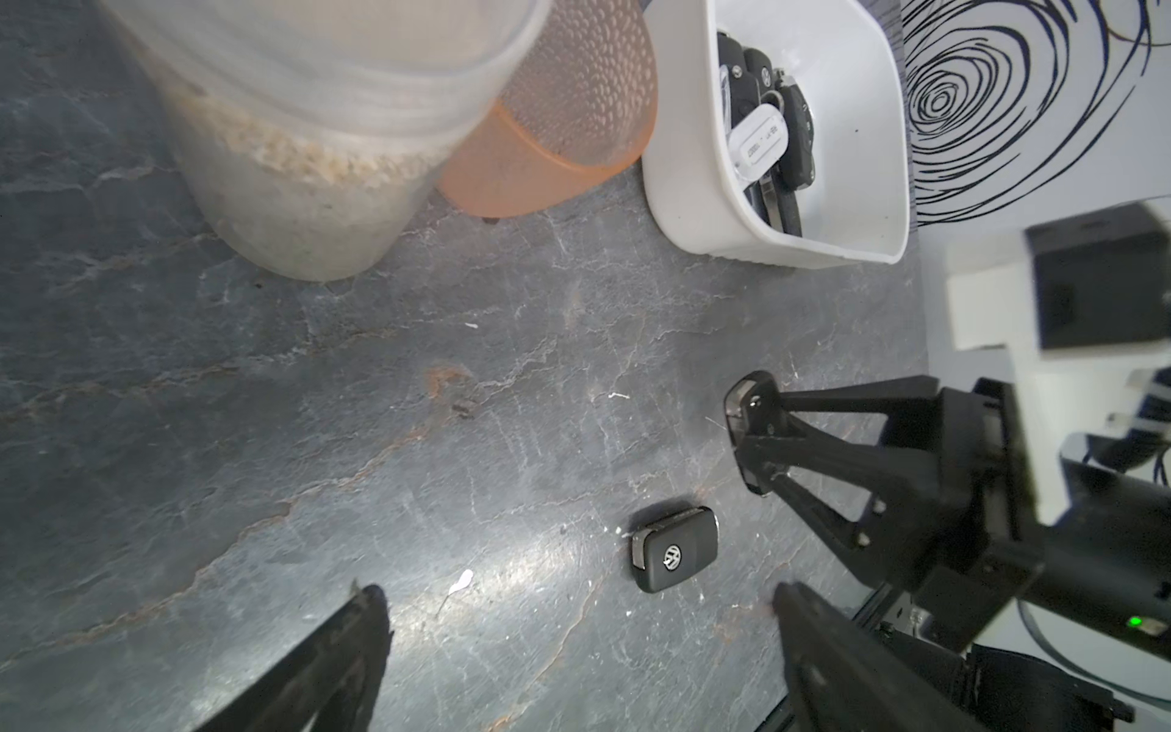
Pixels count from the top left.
the car key near <673, 547> est. width = 3.7 cm
distance camera to the car key near <673, 547> = 22.9 cm
measured distance the car key near <673, 547> to the white tag near <758, 141> = 22.4 cm
